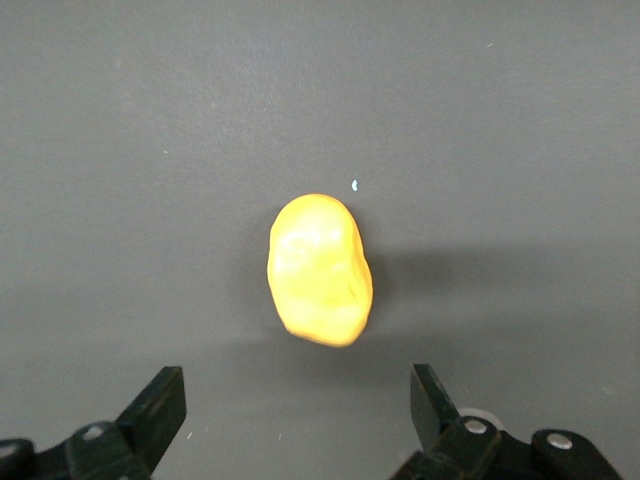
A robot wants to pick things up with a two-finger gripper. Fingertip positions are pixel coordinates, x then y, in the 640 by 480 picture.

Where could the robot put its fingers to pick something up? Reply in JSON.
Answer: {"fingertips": [[256, 271], [383, 259]]}

